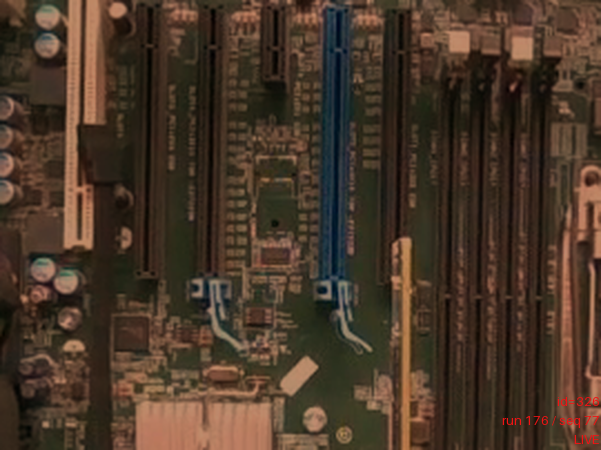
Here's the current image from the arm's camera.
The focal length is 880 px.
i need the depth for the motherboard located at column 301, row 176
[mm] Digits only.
300
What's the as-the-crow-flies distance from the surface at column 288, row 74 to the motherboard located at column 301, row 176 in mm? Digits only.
33
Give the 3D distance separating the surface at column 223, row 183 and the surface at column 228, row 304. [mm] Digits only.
40
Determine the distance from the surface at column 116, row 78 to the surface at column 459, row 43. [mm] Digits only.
113
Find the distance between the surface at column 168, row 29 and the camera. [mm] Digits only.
306
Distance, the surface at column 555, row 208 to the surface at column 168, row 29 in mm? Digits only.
143
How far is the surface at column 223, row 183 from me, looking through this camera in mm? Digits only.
299
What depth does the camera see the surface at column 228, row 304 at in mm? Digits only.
293
